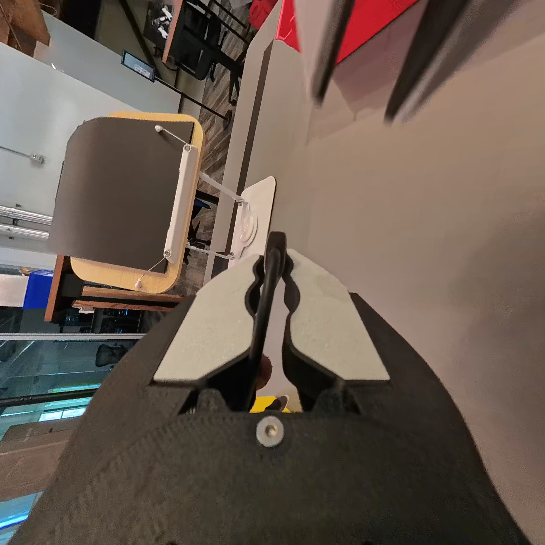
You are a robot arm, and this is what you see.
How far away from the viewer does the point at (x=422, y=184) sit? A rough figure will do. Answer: roughly 24cm
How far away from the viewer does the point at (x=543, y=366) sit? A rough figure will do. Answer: roughly 16cm
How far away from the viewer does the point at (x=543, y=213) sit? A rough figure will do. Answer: roughly 17cm
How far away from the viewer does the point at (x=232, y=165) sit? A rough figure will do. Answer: roughly 70cm
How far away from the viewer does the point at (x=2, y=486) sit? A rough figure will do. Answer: roughly 242cm
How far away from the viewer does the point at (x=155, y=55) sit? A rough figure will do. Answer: roughly 496cm
